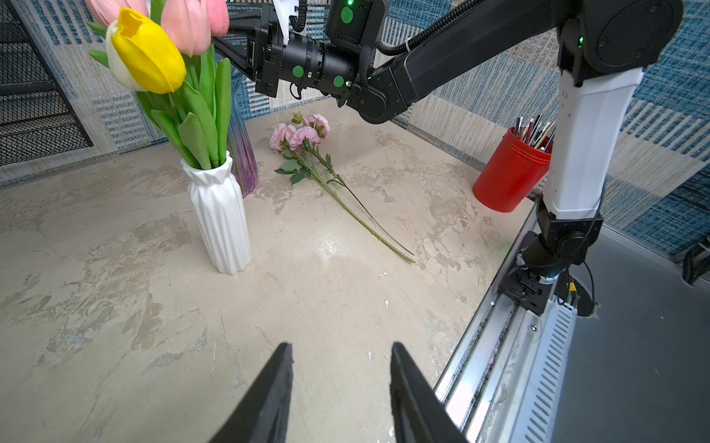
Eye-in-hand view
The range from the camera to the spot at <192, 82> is 23 centimetres.
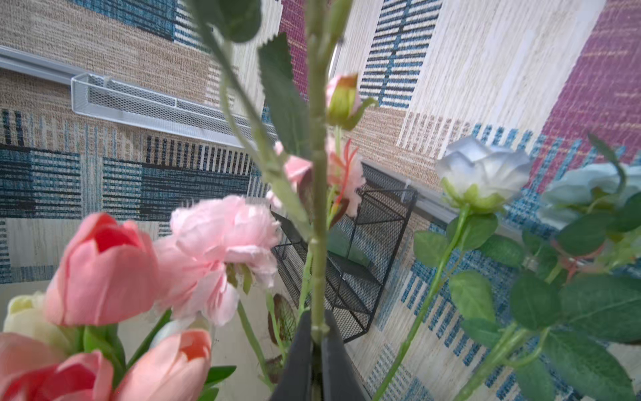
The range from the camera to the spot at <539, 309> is 16 centimetres.
